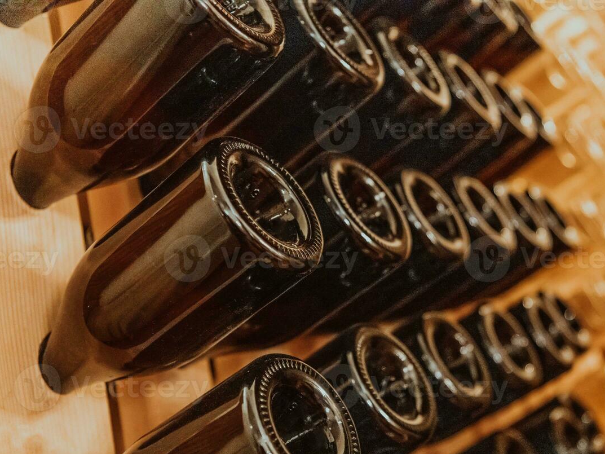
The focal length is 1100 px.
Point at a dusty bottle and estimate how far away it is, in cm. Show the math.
Pixel: (185, 268)
Opposite edges: (45, 374), (294, 181)
Size in the image = √((294 - 45)² + (374 - 181)²) = 315 px
Physical size ≈ 18.0 cm
Depth = focal length · physical size / size in the image = 1100 · 18.0 / 315 = 62.9 cm
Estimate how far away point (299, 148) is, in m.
0.764
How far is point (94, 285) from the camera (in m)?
0.637
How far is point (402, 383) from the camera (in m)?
0.770
